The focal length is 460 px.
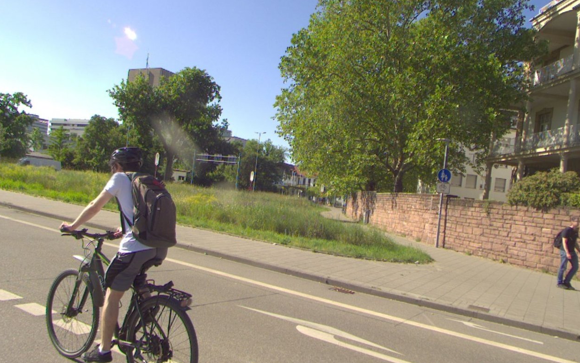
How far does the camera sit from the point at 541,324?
772 centimetres

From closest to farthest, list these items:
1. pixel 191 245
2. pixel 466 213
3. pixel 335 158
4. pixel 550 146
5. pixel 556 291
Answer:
1. pixel 191 245
2. pixel 556 291
3. pixel 466 213
4. pixel 550 146
5. pixel 335 158

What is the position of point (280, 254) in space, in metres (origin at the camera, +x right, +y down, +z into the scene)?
(-0.25, 1.88, 12.15)

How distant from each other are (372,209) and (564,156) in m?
11.8

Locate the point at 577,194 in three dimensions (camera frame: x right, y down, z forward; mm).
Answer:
(9462, 431, 15234)

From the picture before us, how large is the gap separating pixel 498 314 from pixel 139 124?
34556mm

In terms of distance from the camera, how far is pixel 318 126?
28358 mm

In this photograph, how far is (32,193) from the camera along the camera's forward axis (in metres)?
20.9

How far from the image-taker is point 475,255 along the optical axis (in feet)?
60.2

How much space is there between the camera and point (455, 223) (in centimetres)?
1959

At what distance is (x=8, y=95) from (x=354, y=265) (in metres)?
74.4

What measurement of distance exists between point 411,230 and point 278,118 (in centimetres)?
2545

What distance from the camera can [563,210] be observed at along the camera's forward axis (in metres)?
15.1

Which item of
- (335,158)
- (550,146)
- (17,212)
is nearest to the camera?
(17,212)

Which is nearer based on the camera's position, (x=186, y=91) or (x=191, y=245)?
(x=191, y=245)

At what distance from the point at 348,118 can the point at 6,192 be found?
809 inches

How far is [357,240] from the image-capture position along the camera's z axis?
1499 centimetres

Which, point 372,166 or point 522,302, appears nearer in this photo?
point 522,302

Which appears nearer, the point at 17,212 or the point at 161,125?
the point at 17,212

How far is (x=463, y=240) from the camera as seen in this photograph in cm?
1908

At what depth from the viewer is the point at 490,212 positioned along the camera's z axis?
17788mm

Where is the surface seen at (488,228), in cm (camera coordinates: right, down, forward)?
(767, 176, 1778)

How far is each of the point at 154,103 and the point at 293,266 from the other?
30874mm
